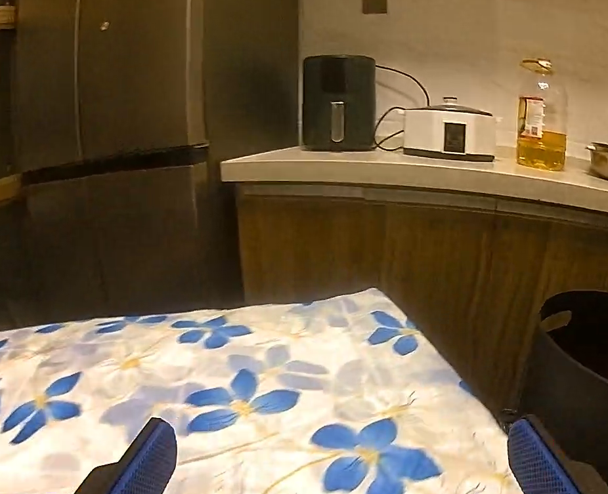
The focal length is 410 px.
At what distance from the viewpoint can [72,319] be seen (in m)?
1.162

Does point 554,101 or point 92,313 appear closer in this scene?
point 554,101

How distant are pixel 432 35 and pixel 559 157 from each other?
59.4 centimetres

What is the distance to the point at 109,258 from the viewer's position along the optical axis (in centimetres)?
101.8

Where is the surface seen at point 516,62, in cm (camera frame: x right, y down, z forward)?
(69.4, -66.4, 115.3)

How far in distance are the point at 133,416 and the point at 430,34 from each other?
1.394 meters

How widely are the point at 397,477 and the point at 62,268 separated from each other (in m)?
1.190

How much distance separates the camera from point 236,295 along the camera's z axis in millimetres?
1076

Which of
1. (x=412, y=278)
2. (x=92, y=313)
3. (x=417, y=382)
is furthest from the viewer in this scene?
(x=92, y=313)

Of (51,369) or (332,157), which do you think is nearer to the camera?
(51,369)

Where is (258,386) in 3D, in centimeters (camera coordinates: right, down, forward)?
(-4.5, 13.0, 36.8)

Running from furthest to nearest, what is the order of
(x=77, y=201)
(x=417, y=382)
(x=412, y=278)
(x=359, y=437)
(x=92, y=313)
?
(x=92, y=313) > (x=77, y=201) > (x=412, y=278) > (x=417, y=382) > (x=359, y=437)

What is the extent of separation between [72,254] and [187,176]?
0.498 m

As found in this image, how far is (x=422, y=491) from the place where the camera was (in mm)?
240

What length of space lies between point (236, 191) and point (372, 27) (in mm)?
805

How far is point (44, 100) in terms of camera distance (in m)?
0.950

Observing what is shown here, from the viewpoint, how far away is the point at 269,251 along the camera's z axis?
101.9cm

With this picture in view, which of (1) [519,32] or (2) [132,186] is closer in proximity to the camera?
(2) [132,186]

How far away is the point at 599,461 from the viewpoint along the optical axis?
238 mm

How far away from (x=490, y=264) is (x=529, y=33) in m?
0.907

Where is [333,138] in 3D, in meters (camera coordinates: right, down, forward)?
(0.081, -0.315, 1.145)

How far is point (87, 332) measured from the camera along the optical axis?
475 millimetres

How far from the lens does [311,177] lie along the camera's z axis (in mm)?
913
